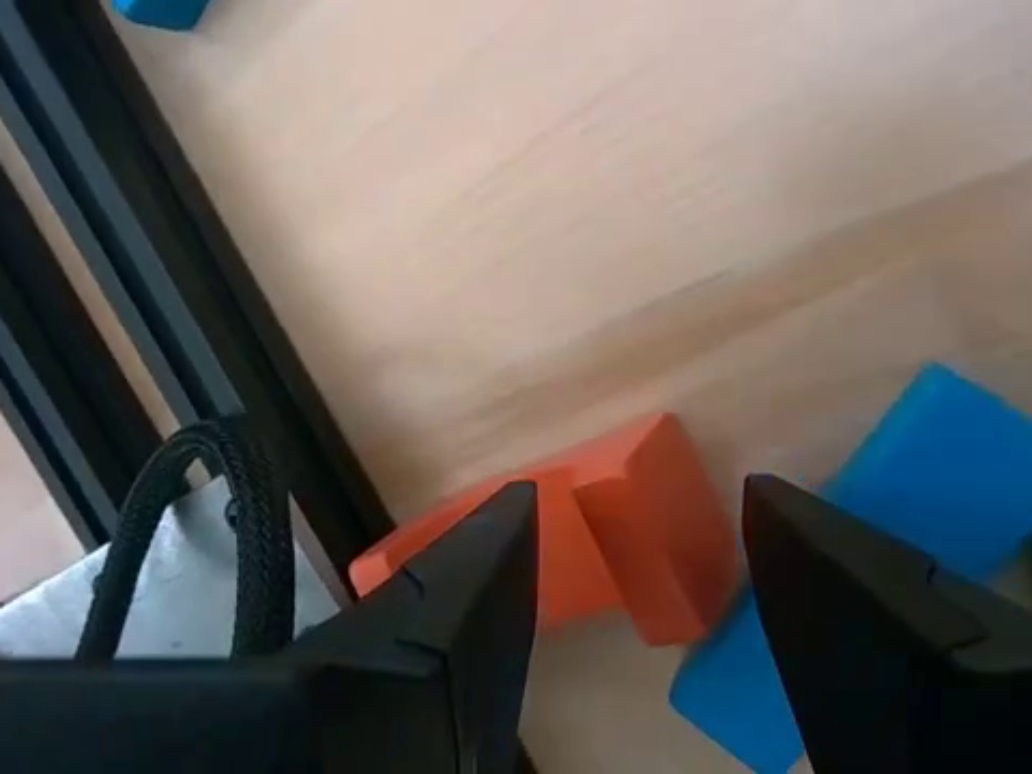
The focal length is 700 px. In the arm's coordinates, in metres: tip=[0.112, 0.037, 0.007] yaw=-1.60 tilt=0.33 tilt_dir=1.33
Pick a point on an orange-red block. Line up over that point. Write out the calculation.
Orange-red block: pixel (607, 536)
Going straight down, the gripper lands at: (633, 515)
Error right in the picture ≈ -0.003 m
Error up in the picture ≈ -0.001 m
Picture right, in the arm's axes = (cos(yaw), sin(yaw)) = (cos(-1.60), sin(-1.60)) = (-0.029, -1.000)
Picture up, in the arm's axes = (-sin(yaw), cos(yaw)) = (1.000, -0.029)
Move = error right × picture right + error up × picture up = -0.003 × (-0.029, -1.000) + (-0.001) × (1.000, -0.029) = (-0.001, 0.003) m
New position = tip + move = (0.112, 0.037) + (-0.001, 0.003) = (0.111, 0.040) m
Distance to move = √((-0.001)² + 0.003²) = 0.003 m
Lined up before the move (within 0.02 m)? 0.003 < 0.02, so yes
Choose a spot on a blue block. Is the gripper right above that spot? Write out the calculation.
Blue block: pixel (942, 456)
Going straight down, the gripper lands at: (633, 515)
Error right in the picture ≈ 0.042 m
Error up in the picture ≈ 0.014 m
Picture right, in the arm's axes = (cos(yaw), sin(yaw)) = (cos(-1.60), sin(-1.60)) = (-0.029, -1.000)
Picture up, in the arm's axes = (-sin(yaw), cos(yaw)) = (1.000, -0.029)
Move = error right × picture right + error up × picture up = 0.042 × (-0.029, -1.000) + 0.014 × (1.000, -0.029) = (0.013, -0.042) m
New position = tip + move = (0.112, 0.037) + (0.013, -0.042) = (0.125, -0.005) m
Distance to move = √(0.013² + (-0.042)²) = 0.044 m
Lined up (within 0.02 m)? 0.044 ≥ 0.02, so no
